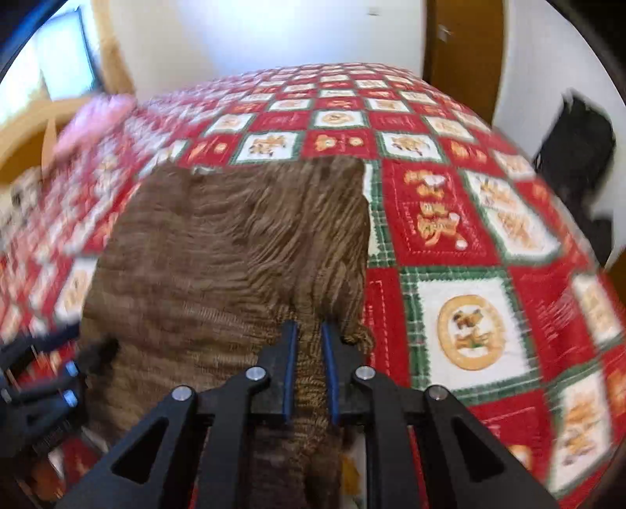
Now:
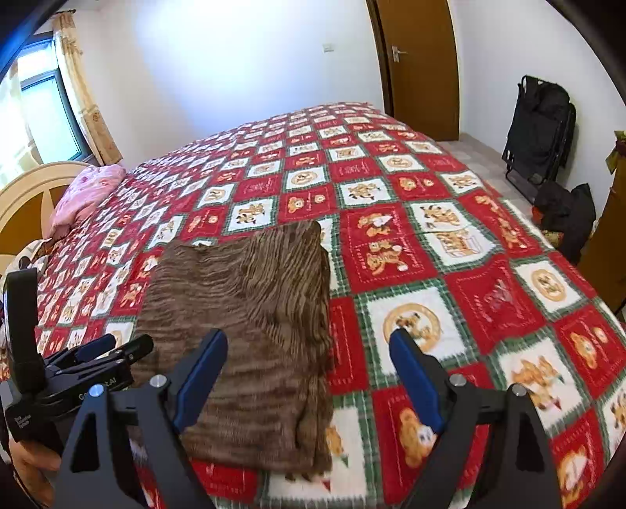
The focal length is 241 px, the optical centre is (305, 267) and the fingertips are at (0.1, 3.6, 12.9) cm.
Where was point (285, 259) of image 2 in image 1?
[315, 201]
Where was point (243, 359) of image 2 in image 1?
[236, 349]
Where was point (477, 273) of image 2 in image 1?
[541, 273]
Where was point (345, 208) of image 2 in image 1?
[388, 156]
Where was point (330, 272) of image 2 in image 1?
[370, 230]
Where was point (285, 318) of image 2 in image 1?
[308, 300]
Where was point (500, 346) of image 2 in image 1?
[566, 373]
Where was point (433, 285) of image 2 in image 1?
[498, 276]
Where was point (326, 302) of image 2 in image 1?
[363, 272]
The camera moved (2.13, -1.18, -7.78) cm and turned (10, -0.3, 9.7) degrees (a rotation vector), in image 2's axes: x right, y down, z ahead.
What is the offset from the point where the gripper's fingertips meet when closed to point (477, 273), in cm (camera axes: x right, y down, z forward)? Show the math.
In image 1: (541, 273)
Lens distortion: too large to triangulate
Depth ≈ 20.8 cm
Right of the camera ≈ 18.2 cm
Down from the camera ≈ 0.6 cm
From the fingertips = (right, down, depth) − fingertips = (18.2, 0.6, 20.8) − (0.1, 3.6, 12.9) = (18.1, -3.0, 7.9) cm
Is that point where the fingertips would close? no
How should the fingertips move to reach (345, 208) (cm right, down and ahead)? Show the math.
In image 1: (388, 156)
Lens distortion: too large to triangulate
Depth ≈ 35.0 cm
Right of the camera ≈ 5.9 cm
Down from the camera ≈ -9.0 cm
From the fingertips = (right, down, depth) − fingertips = (5.9, -9.0, 35.0) − (0.1, 3.6, 12.9) = (5.8, -12.6, 22.1) cm
Is that point where the fingertips would close? no
